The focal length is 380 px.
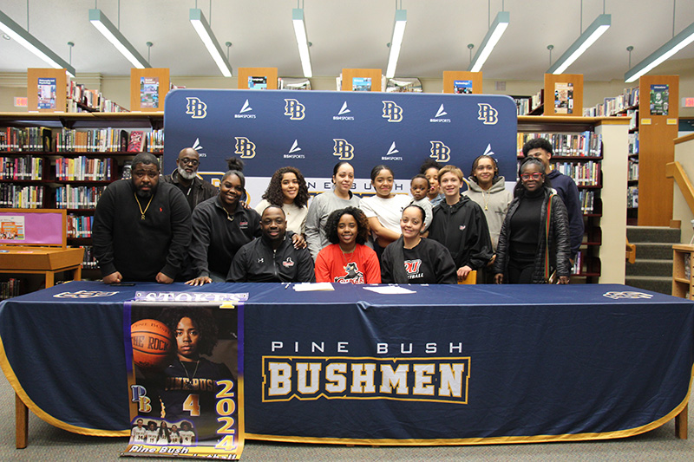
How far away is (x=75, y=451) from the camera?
1.61 meters

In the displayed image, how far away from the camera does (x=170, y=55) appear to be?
7.77 metres

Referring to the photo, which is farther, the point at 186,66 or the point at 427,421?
the point at 186,66

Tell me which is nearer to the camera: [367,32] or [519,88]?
[367,32]

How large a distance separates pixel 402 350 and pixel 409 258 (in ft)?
2.57

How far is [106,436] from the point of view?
5.45 ft

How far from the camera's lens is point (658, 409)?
66.3 inches

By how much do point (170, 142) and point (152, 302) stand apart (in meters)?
2.42

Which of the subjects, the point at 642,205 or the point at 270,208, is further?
the point at 642,205

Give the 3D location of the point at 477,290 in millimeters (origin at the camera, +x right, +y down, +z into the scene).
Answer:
(676, 310, 1947)

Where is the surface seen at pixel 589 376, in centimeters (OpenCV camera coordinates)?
(107, 64, 165)

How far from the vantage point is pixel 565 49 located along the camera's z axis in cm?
745

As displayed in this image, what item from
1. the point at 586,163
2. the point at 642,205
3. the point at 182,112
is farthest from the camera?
the point at 642,205

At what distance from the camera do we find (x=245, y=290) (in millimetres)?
1857

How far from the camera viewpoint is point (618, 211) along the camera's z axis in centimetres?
468

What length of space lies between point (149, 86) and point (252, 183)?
2.46m

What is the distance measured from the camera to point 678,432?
176 centimetres

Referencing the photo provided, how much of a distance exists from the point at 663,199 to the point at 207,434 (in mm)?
7419

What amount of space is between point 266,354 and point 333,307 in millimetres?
352

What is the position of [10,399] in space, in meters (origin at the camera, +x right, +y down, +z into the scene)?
(-1.89, 0.95, 2.12)

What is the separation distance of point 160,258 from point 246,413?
1050 millimetres

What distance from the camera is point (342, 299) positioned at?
1.68 metres

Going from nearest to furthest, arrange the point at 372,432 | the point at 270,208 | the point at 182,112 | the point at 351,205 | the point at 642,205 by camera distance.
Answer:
the point at 372,432 < the point at 270,208 < the point at 351,205 < the point at 182,112 < the point at 642,205
